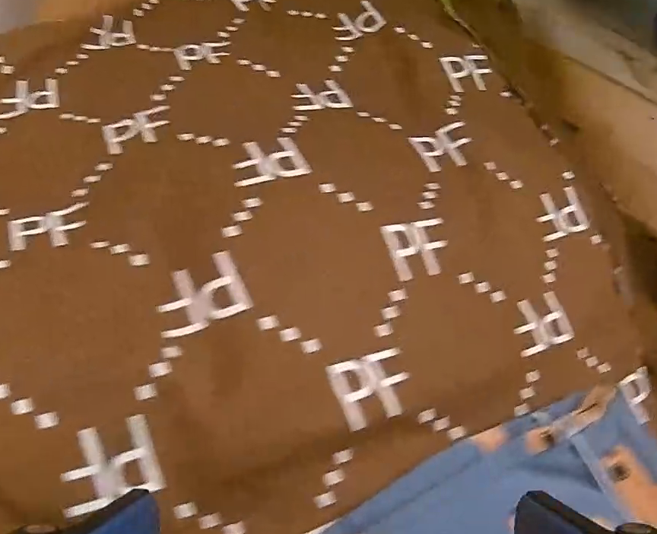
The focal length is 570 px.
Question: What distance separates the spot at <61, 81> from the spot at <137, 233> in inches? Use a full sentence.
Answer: The spot at <61, 81> and the spot at <137, 233> sit about 5.2 inches from each other.

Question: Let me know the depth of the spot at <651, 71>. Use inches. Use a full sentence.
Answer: The distance from the camera to the spot at <651, 71> is 16.0 inches.

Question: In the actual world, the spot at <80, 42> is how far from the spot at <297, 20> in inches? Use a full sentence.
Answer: Between the spot at <80, 42> and the spot at <297, 20>, the distance is 5.2 inches.

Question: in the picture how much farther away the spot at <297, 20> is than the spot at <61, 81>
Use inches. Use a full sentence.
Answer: The offset in depth of the spot at <297, 20> relative to the spot at <61, 81> is 2.1 inches.

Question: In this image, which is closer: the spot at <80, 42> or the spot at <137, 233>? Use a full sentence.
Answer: Comparing the spot at <80, 42> with the spot at <137, 233>, the nearer to the camera is the spot at <137, 233>.

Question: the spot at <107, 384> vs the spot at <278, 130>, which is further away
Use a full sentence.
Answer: Seen from the camera, of the spot at <107, 384> and the spot at <278, 130> the further one is the spot at <278, 130>.

